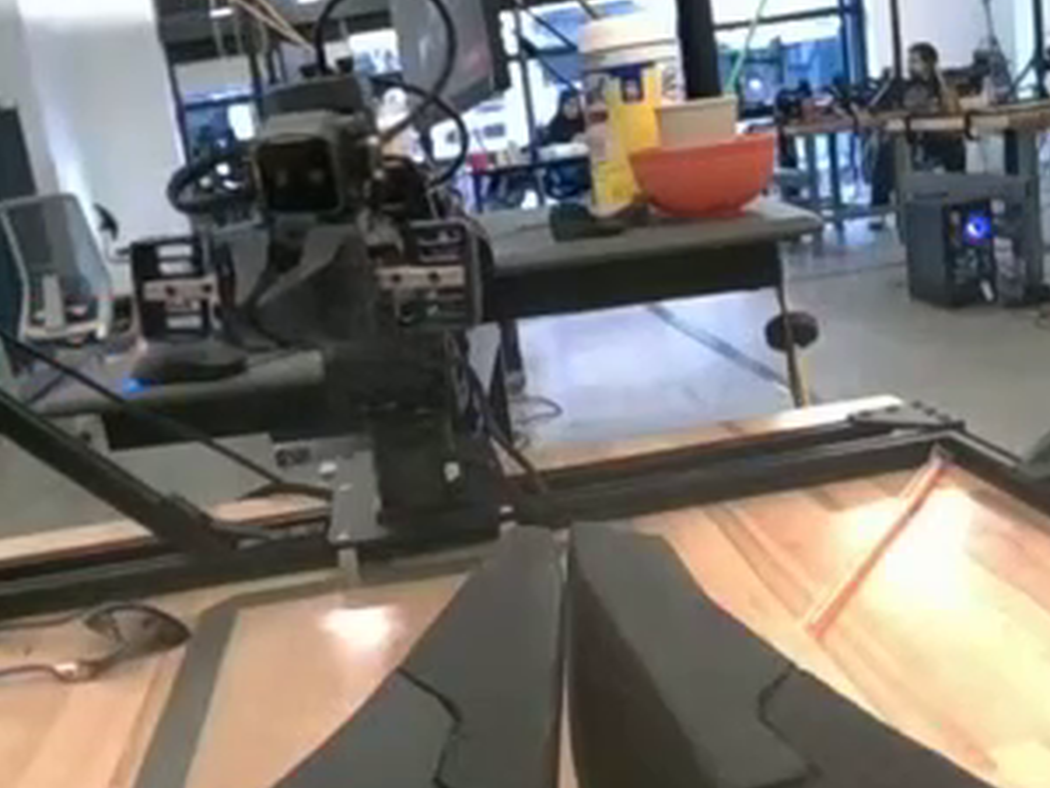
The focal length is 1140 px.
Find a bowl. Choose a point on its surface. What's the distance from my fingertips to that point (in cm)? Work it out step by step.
Where the fingertips would meet: pixel (569, 574), depth ≈ 10.9 cm
Bowl: pixel (701, 180), depth ≈ 108.9 cm
Forward = object depth - fingertip depth = 108.9 - 10.9 = 98.0 cm
Right of the fingertips ≈ 22.2 cm
Down from the fingertips ≈ -21.0 cm
Distance = √(forward² + right² + down²) = √(98.0² + 22.2² + (-21.0)²) = 102.7 cm
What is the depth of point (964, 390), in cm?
361.6
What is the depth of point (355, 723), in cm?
6.7
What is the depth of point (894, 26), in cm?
511.5
